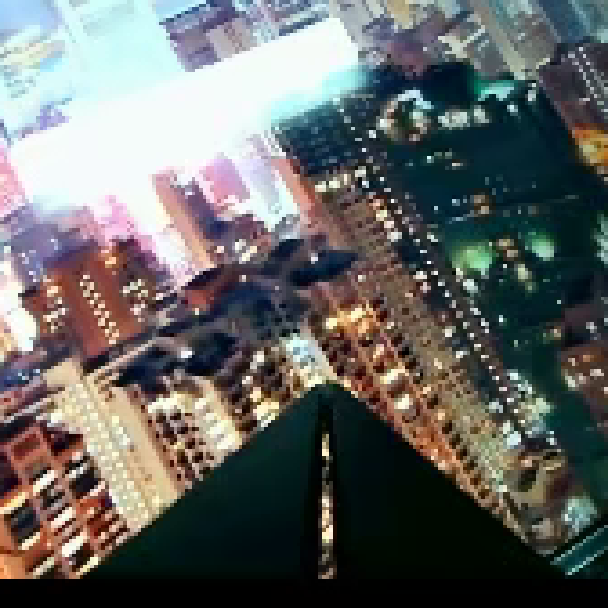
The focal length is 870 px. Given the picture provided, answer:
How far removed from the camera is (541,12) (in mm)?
533

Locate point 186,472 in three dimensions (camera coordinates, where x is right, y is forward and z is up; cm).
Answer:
(-6.0, 44.5, -8.6)

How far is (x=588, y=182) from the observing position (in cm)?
51.7

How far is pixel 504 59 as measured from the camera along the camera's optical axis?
52.3 cm

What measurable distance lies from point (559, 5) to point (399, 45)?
0.357 feet

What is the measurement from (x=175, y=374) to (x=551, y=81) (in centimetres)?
28.6

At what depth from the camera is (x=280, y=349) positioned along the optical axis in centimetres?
46.6

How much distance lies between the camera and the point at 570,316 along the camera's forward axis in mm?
500

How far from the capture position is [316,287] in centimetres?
47.6

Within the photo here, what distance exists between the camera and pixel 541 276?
500 millimetres

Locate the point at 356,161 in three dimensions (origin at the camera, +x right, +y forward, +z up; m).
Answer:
(0.030, 0.495, 0.082)

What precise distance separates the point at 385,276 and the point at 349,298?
2.4 cm

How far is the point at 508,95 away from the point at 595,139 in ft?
0.195

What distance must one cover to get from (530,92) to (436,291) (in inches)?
5.51

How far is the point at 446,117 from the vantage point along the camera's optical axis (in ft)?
1.670

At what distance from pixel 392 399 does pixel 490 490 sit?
0.072 metres

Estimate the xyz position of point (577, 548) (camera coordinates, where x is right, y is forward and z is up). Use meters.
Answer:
(0.149, 0.477, -0.134)

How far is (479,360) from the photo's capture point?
485 millimetres
